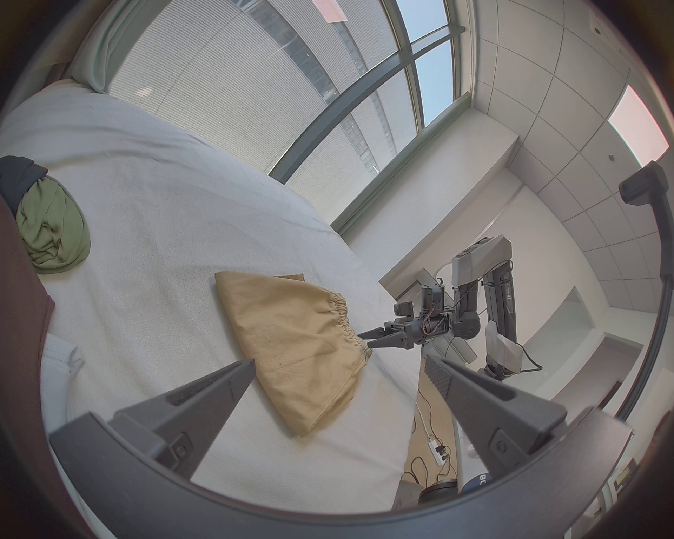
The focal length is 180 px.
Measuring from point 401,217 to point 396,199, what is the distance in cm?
22.6

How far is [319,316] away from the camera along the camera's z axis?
13.43 inches

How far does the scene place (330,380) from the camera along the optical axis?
0.23m

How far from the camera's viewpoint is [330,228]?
1362 millimetres

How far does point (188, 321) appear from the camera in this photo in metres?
0.18

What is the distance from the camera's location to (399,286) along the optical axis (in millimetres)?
2557

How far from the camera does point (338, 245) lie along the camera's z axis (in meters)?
1.12

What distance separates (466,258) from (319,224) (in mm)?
991

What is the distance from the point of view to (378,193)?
2000 mm

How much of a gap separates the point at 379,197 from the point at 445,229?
3.613ft

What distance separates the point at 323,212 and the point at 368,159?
2.544 ft

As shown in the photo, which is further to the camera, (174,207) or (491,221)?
(491,221)

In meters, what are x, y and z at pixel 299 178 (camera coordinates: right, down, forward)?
(-0.325, -0.806, 1.482)

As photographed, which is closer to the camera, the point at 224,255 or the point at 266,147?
the point at 224,255

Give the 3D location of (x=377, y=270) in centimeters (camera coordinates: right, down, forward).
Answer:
(47.6, 0.6, 211.4)

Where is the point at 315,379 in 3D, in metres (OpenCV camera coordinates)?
(-0.028, 0.146, 0.218)

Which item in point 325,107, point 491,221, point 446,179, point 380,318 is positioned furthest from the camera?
point 491,221

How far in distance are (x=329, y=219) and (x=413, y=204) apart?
3.293 ft

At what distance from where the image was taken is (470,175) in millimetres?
1652

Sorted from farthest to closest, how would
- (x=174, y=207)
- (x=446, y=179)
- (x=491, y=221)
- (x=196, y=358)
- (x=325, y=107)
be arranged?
(x=491, y=221)
(x=446, y=179)
(x=325, y=107)
(x=174, y=207)
(x=196, y=358)

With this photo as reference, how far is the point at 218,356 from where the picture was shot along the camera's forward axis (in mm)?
178

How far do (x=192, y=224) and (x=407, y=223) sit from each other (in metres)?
2.04

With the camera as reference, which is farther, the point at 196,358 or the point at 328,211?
the point at 328,211
